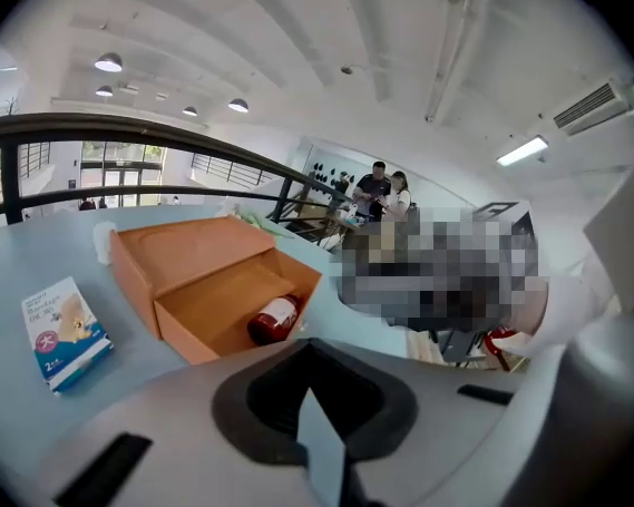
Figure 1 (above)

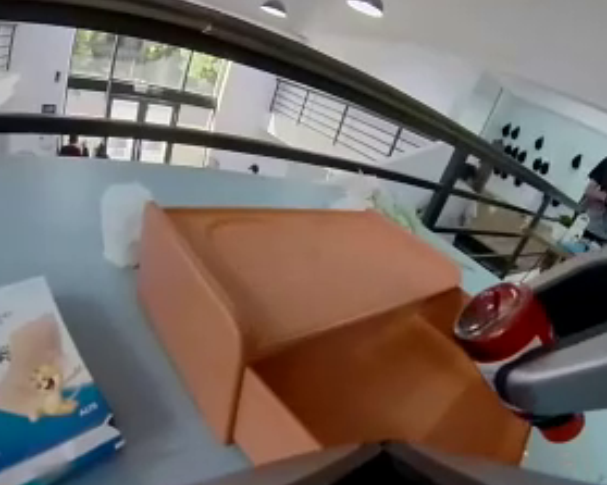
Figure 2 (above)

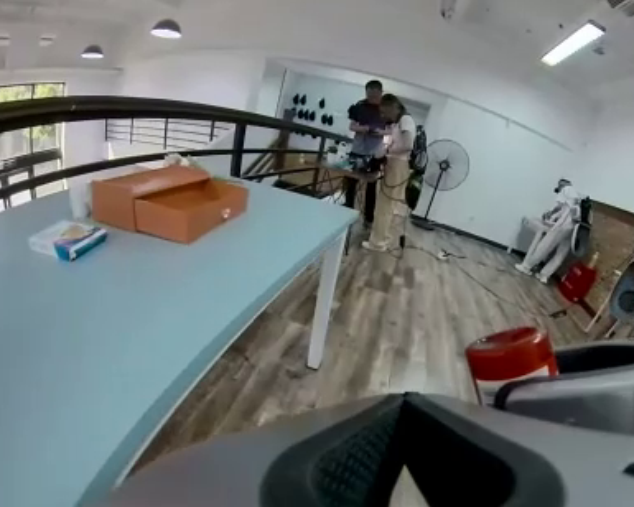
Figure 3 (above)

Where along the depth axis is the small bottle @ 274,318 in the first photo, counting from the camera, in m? 0.19
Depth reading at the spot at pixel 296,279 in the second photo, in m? 0.21
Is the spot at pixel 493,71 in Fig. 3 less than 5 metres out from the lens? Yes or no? yes
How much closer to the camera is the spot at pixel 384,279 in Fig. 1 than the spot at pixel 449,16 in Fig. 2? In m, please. 3.47
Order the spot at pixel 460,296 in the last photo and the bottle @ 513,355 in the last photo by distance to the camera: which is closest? bottle @ 513,355 in the last photo
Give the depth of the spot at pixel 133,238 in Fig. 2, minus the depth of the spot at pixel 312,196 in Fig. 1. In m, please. -4.27
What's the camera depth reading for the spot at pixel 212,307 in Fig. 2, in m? 0.16
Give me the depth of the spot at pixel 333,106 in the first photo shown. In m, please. 3.29
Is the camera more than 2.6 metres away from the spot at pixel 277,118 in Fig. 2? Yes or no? yes
